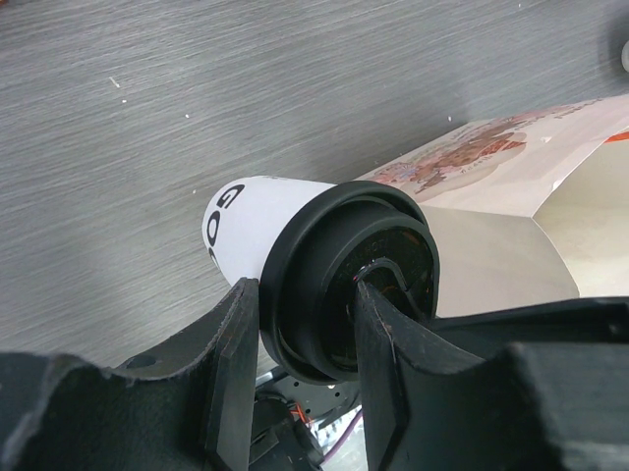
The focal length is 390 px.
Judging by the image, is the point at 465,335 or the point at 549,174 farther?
the point at 549,174

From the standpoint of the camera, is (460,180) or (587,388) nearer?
(587,388)

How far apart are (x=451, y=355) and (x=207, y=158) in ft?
1.152

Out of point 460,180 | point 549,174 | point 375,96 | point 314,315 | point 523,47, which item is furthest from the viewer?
point 523,47

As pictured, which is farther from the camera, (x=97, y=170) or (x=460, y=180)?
(x=97, y=170)

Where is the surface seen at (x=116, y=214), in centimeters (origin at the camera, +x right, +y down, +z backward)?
(-18.8, -2.2, -36.3)

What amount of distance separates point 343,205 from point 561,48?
1.790 feet

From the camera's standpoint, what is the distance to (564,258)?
1.057 feet

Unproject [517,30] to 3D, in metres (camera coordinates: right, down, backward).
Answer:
(0.257, -0.263, -0.485)

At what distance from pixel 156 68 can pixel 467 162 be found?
0.289 metres

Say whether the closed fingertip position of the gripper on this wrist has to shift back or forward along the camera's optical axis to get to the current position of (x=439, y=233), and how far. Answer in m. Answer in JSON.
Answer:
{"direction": "forward", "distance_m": 0.113}

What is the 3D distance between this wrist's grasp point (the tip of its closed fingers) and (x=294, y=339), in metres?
0.022

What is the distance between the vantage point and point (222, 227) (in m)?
0.195

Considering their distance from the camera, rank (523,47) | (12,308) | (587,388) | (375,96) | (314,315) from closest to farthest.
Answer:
(587,388) → (314,315) → (12,308) → (375,96) → (523,47)

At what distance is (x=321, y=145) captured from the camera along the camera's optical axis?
0.421 meters

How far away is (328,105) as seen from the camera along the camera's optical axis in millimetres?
417

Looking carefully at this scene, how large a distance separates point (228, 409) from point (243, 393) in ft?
0.060

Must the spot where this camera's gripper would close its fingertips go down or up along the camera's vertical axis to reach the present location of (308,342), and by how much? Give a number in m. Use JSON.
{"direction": "down", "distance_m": 0.018}

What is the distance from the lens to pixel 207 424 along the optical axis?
0.222ft

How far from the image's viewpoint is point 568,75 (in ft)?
1.719

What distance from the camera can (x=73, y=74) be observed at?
0.334 meters

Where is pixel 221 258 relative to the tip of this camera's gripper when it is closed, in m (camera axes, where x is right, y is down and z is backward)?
(-0.044, -0.008, -0.045)

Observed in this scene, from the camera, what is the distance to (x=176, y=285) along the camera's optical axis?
1.282 feet

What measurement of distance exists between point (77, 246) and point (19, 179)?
74 millimetres

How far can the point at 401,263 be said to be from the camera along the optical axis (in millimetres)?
156

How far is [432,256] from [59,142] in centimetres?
34.0

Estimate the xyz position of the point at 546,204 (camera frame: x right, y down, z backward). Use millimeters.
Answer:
(252, -36, -416)
